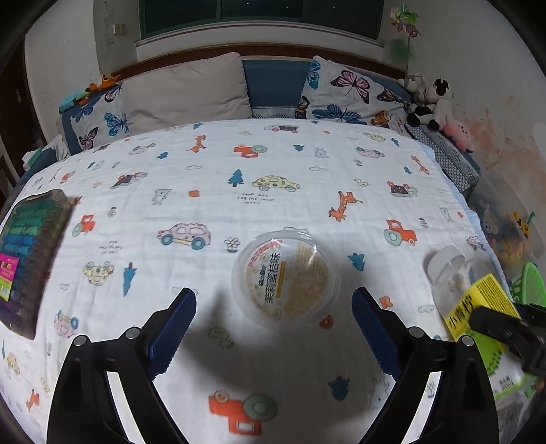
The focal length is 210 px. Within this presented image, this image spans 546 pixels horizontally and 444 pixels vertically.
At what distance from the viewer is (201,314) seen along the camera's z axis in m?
0.14

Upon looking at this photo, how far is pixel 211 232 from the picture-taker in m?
0.19

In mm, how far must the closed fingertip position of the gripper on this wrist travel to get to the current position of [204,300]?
57

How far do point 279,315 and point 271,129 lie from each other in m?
0.29

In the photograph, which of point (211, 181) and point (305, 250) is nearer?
point (305, 250)

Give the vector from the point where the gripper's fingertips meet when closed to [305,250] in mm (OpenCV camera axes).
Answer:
(23, -22, 11)

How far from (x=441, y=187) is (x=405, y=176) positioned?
0.267 feet

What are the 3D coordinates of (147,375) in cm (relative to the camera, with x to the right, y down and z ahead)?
(-4.1, 4.7, 4.8)

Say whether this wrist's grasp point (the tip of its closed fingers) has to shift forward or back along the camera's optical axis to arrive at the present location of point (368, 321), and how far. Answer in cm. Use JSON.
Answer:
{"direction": "back", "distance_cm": 4.6}

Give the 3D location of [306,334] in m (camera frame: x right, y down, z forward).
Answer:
(0.025, 0.073, 0.137)

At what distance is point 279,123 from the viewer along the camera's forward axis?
332 mm

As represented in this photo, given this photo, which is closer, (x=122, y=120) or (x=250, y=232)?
(x=250, y=232)

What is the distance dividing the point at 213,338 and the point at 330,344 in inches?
3.29

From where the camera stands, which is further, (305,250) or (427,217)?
(427,217)

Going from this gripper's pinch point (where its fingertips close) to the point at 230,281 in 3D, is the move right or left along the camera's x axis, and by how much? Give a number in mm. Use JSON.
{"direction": "left", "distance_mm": 33}

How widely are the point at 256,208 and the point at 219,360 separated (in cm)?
14.1

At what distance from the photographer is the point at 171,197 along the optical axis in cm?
21.3

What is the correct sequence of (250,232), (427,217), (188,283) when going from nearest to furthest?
(188,283) < (250,232) < (427,217)

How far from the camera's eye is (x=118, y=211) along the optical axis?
0.656 feet

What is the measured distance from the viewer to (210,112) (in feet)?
2.52

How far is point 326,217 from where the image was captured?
20.4 cm

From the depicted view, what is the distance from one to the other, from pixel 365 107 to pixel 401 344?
3.515ft

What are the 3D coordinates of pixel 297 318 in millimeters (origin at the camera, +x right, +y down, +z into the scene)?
(16, 54, 124)

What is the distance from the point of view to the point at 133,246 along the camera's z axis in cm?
17.4

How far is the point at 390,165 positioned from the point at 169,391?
37.8 cm

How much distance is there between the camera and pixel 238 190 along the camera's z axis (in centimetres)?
22.3

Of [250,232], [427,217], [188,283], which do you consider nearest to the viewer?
[188,283]
